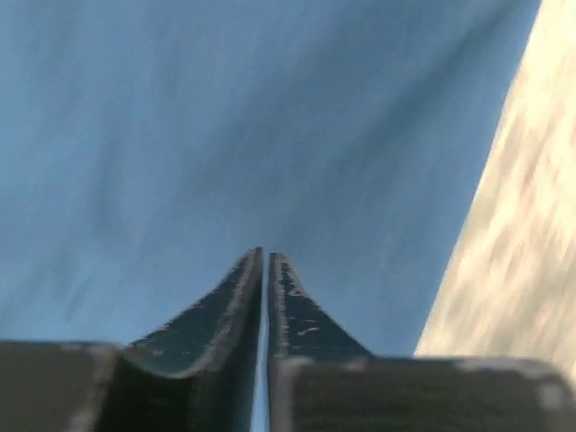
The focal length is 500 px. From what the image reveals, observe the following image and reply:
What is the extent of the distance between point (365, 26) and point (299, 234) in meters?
0.088

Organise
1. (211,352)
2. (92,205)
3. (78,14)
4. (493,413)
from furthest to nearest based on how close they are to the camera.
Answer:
1. (92,205)
2. (78,14)
3. (211,352)
4. (493,413)

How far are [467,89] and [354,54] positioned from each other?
0.160ft

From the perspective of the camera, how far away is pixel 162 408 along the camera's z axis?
0.047m

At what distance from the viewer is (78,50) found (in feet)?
0.608

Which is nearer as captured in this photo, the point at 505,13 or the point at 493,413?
the point at 493,413

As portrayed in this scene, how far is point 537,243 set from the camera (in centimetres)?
22.3

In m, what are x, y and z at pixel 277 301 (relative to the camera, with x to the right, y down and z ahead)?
(-0.002, 0.017, 0.102)

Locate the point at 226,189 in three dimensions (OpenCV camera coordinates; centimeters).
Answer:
(-2.5, -1.1, 20.6)

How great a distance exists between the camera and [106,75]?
0.189 metres

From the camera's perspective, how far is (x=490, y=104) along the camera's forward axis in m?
0.202

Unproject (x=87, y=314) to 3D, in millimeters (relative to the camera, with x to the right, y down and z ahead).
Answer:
(-89, 44, 220)

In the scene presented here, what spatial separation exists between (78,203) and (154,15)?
82mm

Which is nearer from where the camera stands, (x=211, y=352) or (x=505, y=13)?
(x=211, y=352)

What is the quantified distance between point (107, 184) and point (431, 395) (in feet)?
0.626

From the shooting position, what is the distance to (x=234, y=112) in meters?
0.196

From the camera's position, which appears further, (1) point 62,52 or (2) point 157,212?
(2) point 157,212

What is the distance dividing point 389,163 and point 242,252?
2.87 inches

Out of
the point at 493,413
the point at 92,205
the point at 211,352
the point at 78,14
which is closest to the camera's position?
the point at 493,413

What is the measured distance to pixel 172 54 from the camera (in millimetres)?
188

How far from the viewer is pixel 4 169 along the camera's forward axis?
0.198 metres

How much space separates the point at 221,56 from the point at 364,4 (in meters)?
0.058

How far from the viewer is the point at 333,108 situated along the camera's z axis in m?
0.198
